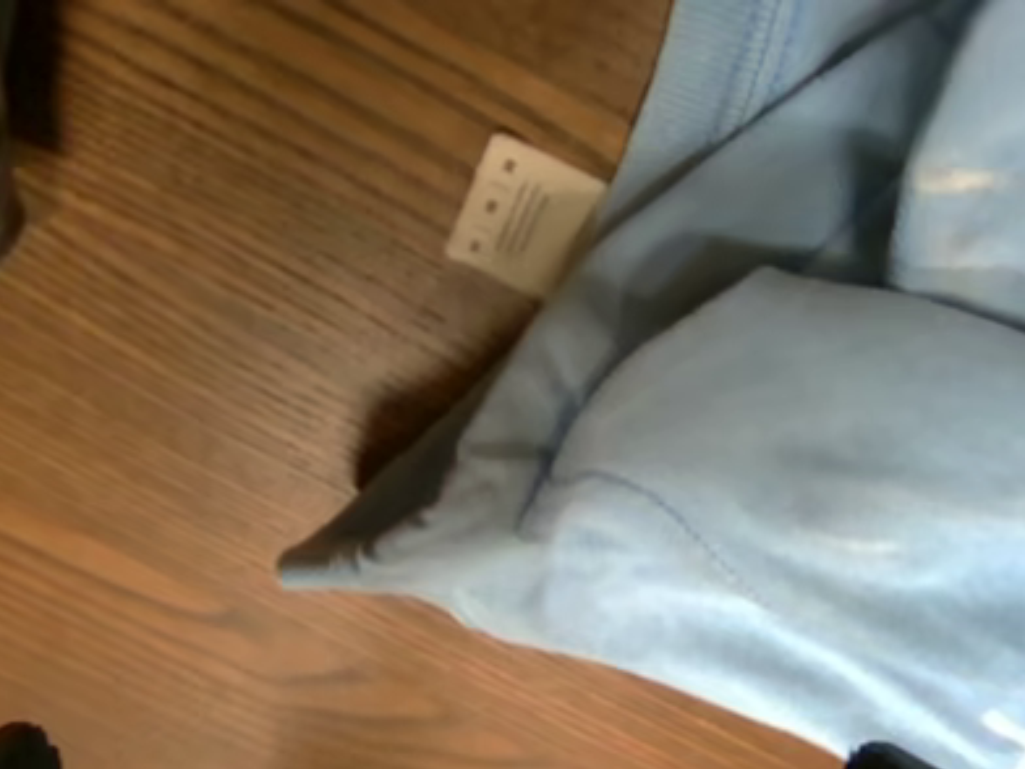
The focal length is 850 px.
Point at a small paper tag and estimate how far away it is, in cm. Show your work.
Pixel: (524, 215)
Endpoints: (496, 278), (551, 156)
Apparent span = √((551 - 496)² + (278 - 156)²) = 134 px
Physical span ≈ 2.6 cm
Distance = focal length · physical span / apparent span = 850 · 2.6 / 134 = 16.5 cm
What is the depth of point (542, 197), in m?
0.16
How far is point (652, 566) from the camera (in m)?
0.19
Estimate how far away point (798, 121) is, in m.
0.14
